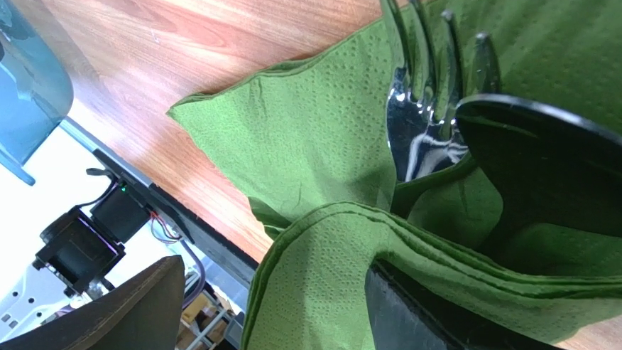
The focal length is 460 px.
[request] For someone being photographed and looking back at this camera, is the thin grass-green paper napkin at (610, 27) on their right or left?
[reply] left
[request] Would the fork at (427, 146) get closer to the centre if the camera's view shifted right?
[reply] yes
